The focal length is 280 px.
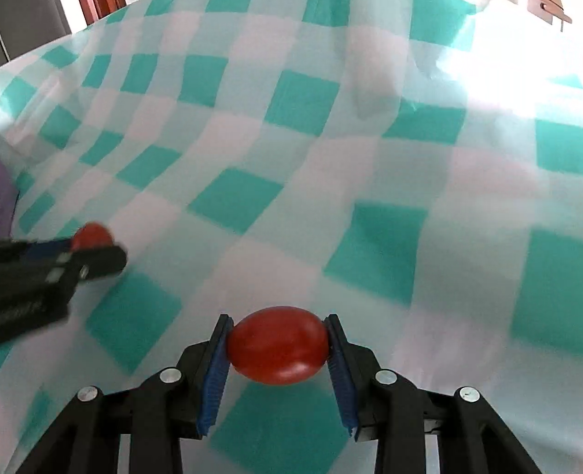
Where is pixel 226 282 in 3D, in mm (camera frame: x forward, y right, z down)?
(159, -38, 26)

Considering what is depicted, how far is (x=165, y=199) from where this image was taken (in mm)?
205

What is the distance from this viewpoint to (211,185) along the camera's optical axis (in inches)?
8.28

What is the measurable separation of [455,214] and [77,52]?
52.0 cm

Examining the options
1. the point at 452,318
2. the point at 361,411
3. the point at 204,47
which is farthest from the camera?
the point at 204,47

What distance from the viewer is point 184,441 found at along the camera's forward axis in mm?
104

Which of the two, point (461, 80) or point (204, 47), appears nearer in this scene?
point (461, 80)

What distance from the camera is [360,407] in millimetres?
66

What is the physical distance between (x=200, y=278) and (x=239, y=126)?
151mm

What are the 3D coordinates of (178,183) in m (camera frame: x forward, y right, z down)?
(0.216, -0.091, -0.045)

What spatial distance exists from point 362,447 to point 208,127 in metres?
0.274

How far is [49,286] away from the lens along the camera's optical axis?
10.2 cm

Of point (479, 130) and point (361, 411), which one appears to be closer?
point (361, 411)

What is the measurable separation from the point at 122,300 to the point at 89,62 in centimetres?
37.0

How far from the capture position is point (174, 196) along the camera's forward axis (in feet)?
0.677

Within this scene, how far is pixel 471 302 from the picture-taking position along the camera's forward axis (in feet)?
0.443

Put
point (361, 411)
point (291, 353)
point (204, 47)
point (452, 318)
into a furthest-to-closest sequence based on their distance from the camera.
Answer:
point (204, 47)
point (452, 318)
point (291, 353)
point (361, 411)

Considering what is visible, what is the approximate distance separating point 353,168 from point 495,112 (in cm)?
13.1

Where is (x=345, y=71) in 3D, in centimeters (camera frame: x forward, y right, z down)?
(20.6, 4.6, -13.9)

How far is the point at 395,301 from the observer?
147 mm

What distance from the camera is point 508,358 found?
0.112 m

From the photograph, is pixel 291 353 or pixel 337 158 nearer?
pixel 291 353

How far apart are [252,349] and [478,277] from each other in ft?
0.433
